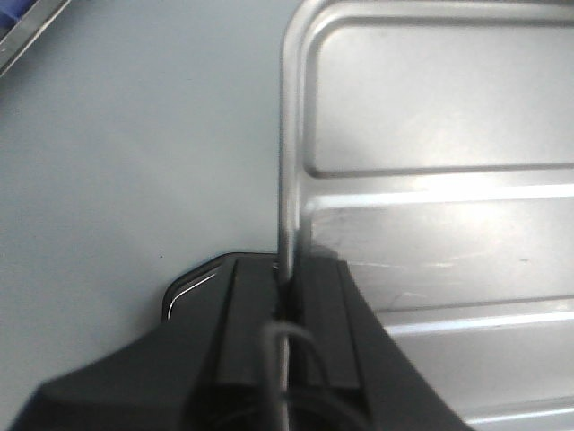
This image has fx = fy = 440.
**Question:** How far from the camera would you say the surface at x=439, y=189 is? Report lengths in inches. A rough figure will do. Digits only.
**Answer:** 5

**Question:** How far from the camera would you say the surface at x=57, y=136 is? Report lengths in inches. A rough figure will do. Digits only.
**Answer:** 35

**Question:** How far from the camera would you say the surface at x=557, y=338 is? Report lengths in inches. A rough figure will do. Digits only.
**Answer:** 6

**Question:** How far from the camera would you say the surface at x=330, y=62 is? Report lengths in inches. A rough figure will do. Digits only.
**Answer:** 4

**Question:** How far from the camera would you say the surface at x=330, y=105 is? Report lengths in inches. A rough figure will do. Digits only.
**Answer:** 4

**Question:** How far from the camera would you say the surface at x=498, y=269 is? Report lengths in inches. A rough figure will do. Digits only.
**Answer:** 5

